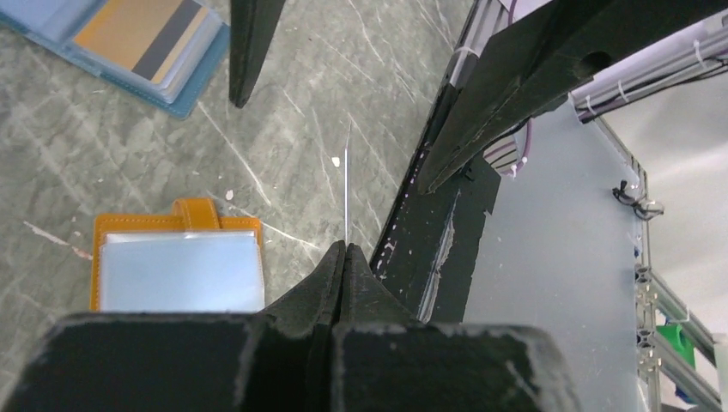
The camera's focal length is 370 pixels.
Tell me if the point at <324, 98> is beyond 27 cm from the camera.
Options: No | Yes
Yes
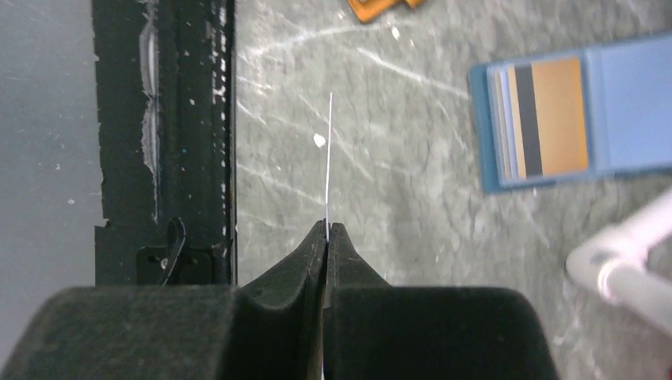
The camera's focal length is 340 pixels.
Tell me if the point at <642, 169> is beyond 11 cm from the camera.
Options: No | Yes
Yes
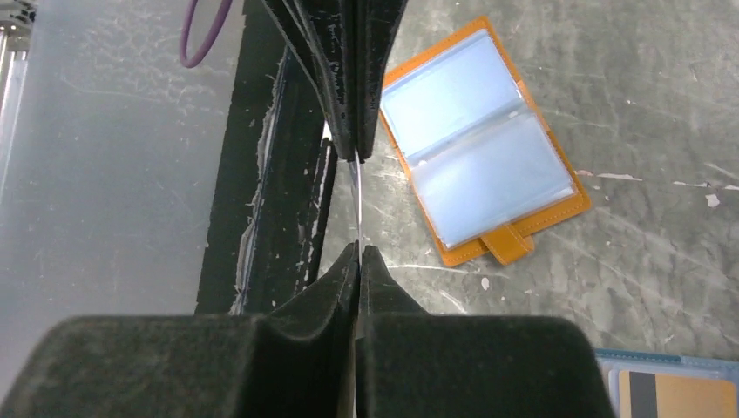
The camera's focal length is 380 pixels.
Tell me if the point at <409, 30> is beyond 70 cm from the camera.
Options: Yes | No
No
